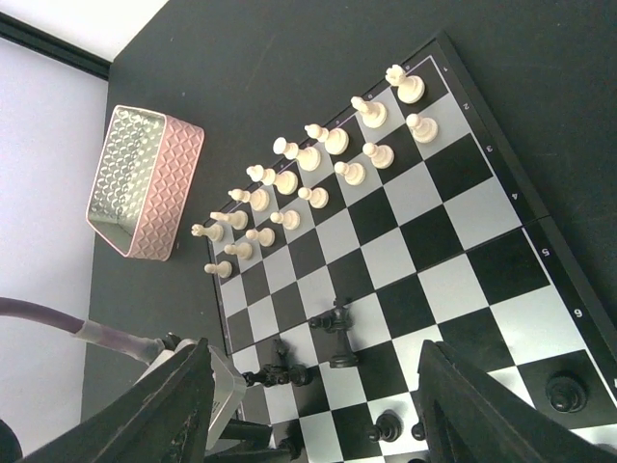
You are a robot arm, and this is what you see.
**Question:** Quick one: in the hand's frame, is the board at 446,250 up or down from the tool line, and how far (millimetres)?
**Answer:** Move the gripper 34 millimetres down.

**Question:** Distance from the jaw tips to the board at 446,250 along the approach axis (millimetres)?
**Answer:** Approx. 124 millimetres.

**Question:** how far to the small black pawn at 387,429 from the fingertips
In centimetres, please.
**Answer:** 16.0 centimetres in a straight line.

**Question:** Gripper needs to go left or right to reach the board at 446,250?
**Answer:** From what I can see, right.

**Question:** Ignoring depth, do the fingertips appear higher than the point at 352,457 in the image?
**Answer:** Yes.

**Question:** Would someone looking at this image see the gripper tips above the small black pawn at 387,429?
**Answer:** Yes.

